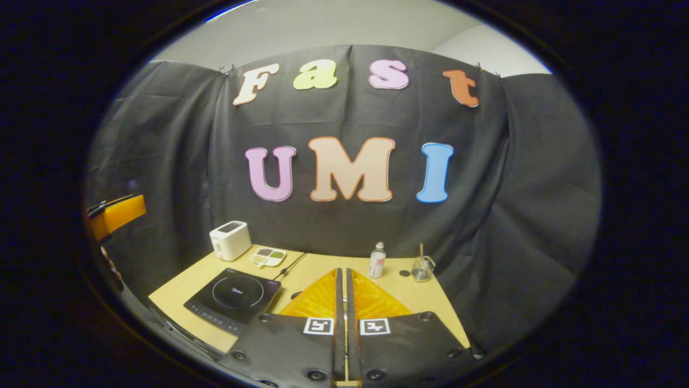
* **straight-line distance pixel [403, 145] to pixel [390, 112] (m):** 0.198
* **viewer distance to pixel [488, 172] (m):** 0.728
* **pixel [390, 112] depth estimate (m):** 0.709
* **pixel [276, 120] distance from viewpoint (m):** 0.734
